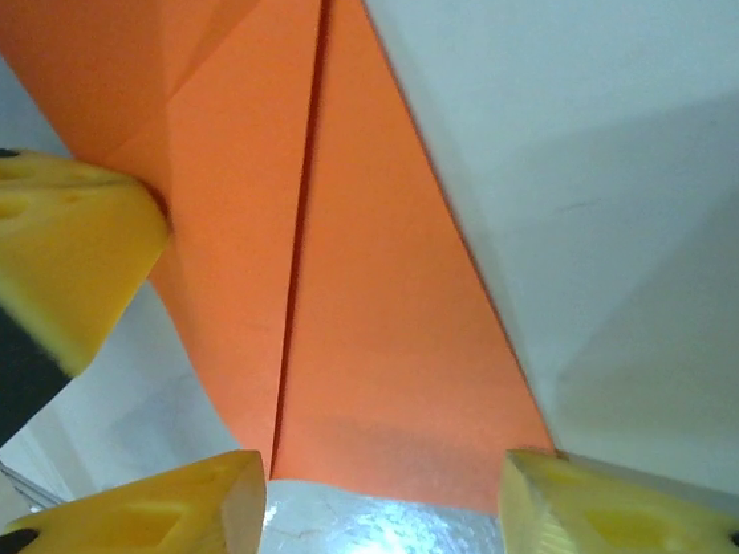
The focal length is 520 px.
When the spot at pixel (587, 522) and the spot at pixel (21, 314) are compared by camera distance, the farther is the spot at pixel (21, 314).
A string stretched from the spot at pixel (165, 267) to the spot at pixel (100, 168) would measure 28 millimeters.
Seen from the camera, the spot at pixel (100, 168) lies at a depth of 122 millimeters.
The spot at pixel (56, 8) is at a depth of 110 millimeters.
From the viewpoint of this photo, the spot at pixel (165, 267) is 136 millimeters away.
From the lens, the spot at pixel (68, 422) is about 296 millimeters away.
